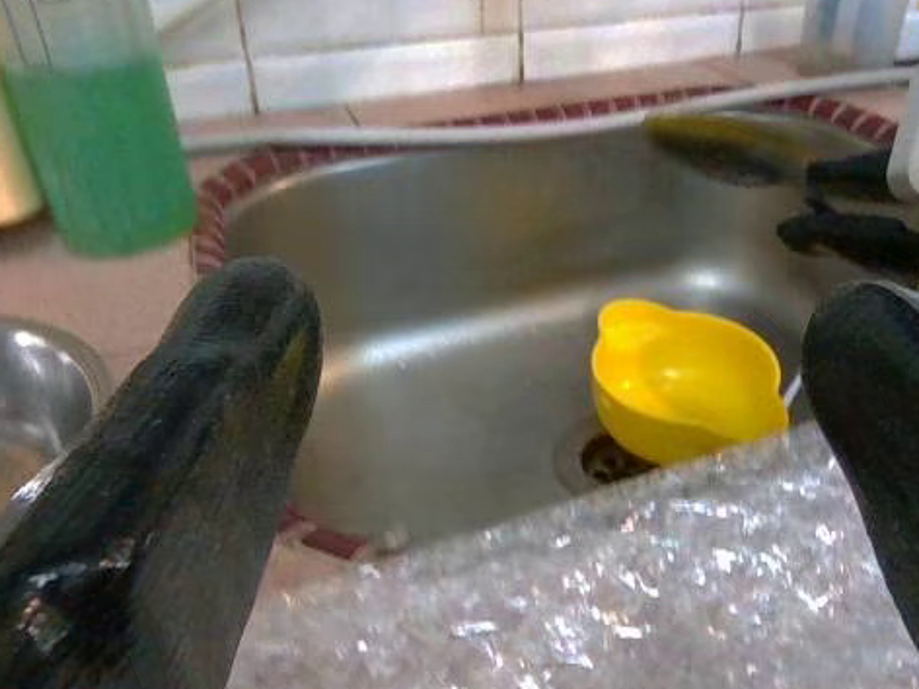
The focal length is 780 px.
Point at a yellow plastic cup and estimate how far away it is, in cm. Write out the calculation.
Location: (684, 380)
Edges: (593, 390), (780, 362)
Size in the image = sqrt((780 - 593)^2 + (390 - 362)^2) = 189 px
Actual size: about 10.9 cm
Depth = focal length * actual size / size in the image = 780 * 10.9 / 189 = 45.0 cm
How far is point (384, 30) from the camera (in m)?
0.53
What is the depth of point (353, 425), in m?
0.47
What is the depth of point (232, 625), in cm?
7.5
